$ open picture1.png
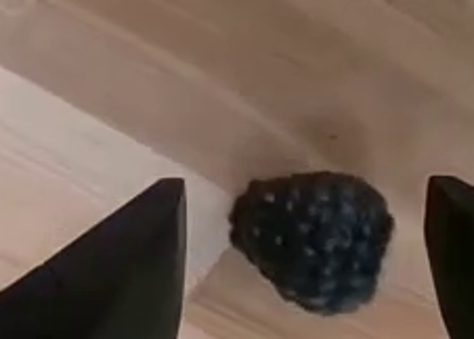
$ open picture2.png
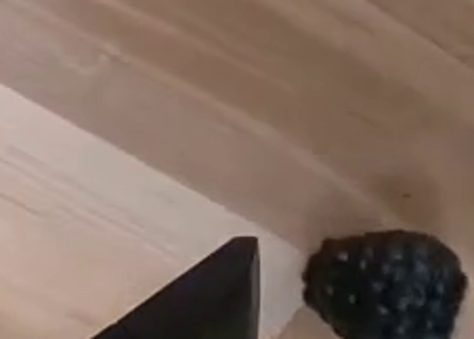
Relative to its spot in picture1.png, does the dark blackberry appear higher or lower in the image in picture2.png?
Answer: lower
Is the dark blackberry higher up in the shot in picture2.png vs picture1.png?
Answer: no
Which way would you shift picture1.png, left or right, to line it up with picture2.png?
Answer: right
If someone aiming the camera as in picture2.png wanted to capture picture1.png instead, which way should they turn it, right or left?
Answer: right
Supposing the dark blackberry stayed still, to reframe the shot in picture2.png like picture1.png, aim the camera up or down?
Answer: down
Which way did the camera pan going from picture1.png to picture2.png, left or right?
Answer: left
